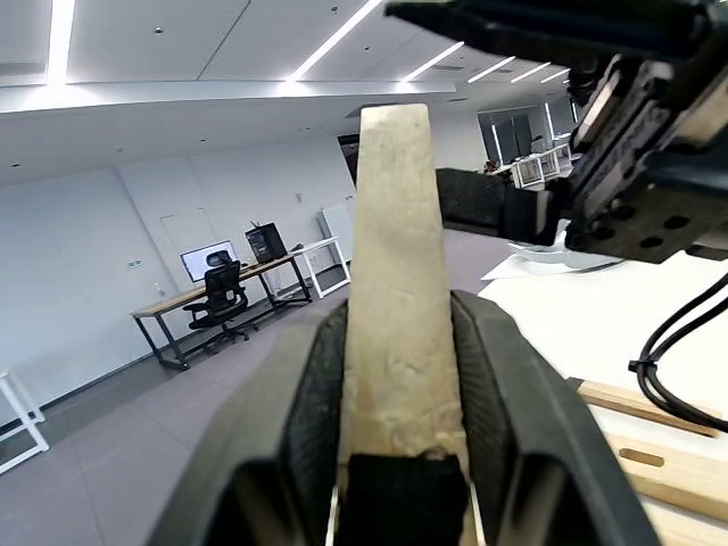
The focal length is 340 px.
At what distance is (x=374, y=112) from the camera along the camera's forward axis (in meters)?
0.13

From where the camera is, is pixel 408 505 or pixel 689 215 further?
pixel 689 215

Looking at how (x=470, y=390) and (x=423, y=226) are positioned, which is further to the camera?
(x=423, y=226)

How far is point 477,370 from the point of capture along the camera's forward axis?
6.7 centimetres

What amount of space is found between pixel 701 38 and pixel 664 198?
1.62 inches

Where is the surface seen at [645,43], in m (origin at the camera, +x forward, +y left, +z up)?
(0.080, -0.063, 0.058)

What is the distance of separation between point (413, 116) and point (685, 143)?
0.08m

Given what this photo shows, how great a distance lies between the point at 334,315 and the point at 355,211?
39mm

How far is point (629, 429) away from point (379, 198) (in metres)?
0.33

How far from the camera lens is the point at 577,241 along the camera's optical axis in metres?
0.13

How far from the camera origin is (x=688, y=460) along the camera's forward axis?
0.25 m

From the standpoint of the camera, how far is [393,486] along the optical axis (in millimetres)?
69

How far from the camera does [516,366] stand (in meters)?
0.06

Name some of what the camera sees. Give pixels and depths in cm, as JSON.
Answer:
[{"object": "wooden stick", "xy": [393, 193], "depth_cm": 10.7}]

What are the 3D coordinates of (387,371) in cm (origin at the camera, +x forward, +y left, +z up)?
(7.9, -0.2, -1.9)

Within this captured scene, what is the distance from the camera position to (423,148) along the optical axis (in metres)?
0.12

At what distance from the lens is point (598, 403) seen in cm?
34.0
